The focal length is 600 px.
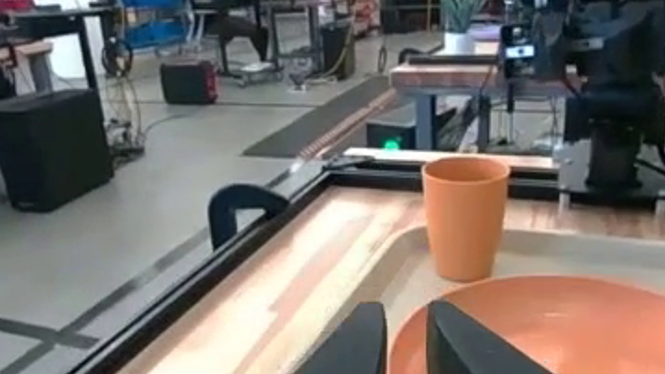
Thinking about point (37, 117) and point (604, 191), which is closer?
point (604, 191)

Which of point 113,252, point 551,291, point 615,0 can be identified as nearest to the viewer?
point 551,291

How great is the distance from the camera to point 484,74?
1.66 m

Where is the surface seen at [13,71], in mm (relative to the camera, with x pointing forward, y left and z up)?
(3491, 1796, 648)

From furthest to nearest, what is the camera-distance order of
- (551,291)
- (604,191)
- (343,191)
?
(343,191) > (604,191) > (551,291)

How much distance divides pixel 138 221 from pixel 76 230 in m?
0.29

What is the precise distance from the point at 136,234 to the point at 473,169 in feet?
8.40

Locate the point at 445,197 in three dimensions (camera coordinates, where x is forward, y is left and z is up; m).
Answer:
(0.520, -0.099, -0.009)

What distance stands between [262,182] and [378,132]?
1.02m

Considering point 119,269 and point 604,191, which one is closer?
point 604,191

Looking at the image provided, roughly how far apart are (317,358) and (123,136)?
4.32m

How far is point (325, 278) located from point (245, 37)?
5.47m

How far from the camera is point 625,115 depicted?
0.67 m

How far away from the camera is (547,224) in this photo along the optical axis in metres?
0.67

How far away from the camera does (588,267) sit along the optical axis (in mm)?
563

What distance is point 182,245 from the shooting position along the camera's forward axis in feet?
8.94

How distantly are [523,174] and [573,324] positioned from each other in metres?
0.36

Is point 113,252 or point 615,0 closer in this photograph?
point 615,0

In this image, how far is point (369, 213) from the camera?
73.6 cm

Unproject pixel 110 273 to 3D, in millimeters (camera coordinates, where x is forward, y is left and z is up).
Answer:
(2515, 924, -362)

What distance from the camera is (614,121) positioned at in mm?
689

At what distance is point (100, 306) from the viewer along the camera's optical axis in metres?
2.27

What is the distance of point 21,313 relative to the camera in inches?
88.57
